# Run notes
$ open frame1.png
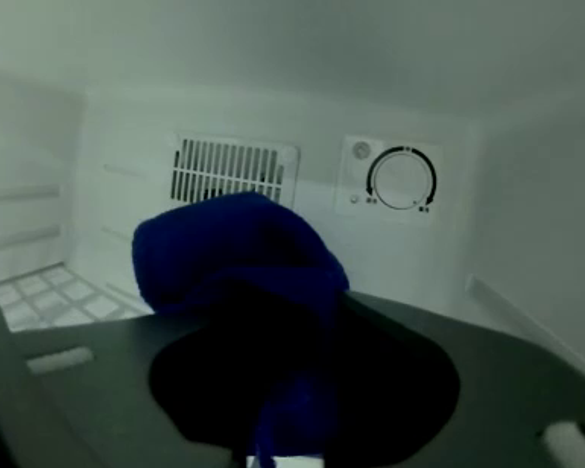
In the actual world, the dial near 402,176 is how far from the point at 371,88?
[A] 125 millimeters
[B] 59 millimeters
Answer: B
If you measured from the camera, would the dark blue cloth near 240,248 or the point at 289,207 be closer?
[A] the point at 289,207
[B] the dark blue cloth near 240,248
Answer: B
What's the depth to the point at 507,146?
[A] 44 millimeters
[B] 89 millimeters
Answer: B
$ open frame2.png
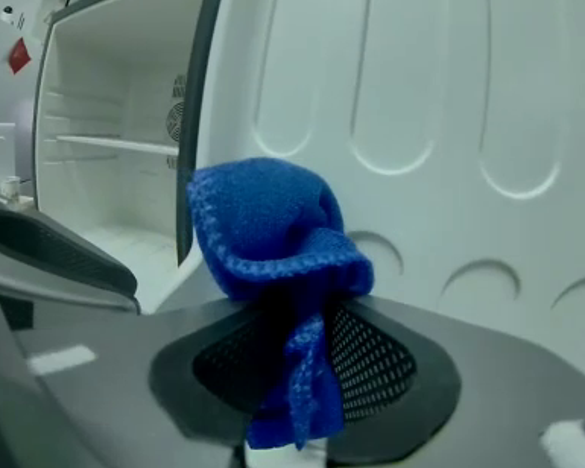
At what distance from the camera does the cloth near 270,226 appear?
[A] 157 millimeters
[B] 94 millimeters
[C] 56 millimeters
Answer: B
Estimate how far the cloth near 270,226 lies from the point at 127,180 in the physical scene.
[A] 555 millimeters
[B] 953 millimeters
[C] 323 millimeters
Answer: A
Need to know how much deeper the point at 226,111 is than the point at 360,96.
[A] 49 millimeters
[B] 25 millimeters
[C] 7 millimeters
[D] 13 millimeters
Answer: B
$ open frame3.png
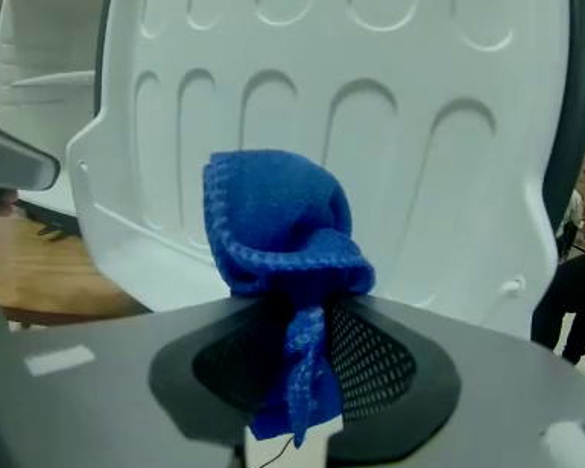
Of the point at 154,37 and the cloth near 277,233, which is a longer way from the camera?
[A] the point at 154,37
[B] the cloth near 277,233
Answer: A
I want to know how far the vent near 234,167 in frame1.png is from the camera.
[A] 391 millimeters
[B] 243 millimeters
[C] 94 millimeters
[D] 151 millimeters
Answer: D
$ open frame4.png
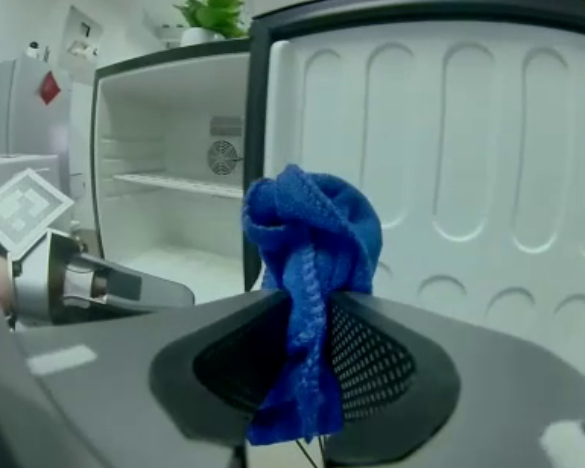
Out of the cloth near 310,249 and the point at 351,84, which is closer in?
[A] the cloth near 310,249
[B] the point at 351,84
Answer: A
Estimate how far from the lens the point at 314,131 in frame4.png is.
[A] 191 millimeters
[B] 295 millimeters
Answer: A
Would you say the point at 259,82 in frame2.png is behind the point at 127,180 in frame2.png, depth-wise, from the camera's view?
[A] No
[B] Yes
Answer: A
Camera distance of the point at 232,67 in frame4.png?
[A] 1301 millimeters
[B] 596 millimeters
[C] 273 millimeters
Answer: C
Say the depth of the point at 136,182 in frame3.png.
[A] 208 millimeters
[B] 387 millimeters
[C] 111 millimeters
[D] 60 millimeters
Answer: A
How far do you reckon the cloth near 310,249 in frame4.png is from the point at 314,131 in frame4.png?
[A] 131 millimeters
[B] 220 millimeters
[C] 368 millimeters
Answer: A
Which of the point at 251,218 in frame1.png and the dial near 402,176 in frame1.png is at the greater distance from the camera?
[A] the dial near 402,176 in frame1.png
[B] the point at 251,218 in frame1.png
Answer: A
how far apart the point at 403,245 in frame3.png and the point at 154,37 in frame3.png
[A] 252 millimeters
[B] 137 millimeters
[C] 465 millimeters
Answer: A
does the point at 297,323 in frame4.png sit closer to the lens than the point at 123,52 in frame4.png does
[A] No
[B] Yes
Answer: B
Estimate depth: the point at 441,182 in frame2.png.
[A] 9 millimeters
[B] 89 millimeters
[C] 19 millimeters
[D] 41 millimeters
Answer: B
